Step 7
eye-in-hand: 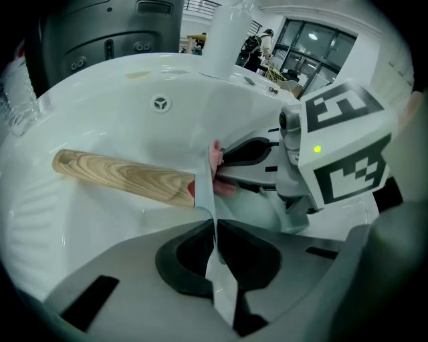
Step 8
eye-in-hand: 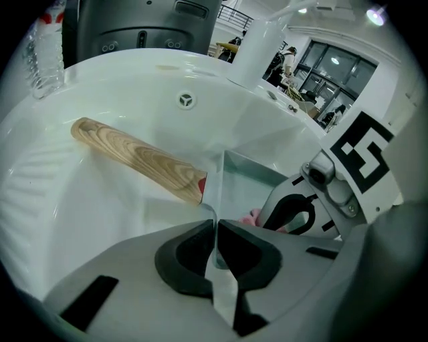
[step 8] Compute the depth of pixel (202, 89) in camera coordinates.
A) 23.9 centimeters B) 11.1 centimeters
B
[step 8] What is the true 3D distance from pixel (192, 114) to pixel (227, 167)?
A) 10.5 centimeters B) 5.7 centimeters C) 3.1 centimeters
A
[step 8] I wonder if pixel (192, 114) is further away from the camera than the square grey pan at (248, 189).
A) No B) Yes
A
